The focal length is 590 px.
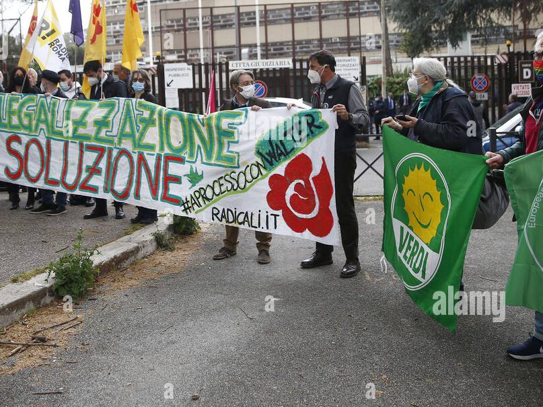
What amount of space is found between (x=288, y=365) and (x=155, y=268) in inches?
105

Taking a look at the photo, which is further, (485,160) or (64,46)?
(64,46)

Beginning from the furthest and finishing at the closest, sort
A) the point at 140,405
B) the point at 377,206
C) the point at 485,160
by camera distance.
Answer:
the point at 377,206 → the point at 485,160 → the point at 140,405

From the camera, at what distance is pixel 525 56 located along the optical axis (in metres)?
16.7

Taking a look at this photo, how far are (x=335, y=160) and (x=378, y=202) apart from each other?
13.4 ft

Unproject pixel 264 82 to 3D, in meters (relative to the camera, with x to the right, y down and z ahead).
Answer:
(-0.23, -3.84, 18.52)

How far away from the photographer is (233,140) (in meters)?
6.08

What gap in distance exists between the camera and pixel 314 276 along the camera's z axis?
5.71m

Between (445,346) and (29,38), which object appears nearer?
(445,346)

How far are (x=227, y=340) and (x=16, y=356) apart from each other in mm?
1409

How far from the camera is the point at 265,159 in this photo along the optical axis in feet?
19.2

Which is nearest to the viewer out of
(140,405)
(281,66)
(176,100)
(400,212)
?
(140,405)

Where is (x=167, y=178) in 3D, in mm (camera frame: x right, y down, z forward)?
(-1139, -278, 6495)

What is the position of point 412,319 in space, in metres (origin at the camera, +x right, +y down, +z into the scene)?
(1.07, 0.88, 4.56)

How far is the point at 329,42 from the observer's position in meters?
43.0

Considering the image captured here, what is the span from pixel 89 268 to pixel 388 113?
20171 millimetres

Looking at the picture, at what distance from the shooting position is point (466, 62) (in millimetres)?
17360

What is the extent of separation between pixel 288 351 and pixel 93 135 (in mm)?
4348

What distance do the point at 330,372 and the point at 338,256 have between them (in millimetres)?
2756

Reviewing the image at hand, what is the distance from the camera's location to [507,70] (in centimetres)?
1757

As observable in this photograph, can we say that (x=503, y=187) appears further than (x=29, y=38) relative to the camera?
No

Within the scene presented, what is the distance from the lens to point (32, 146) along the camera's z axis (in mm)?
7784

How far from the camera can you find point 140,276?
5.83 metres
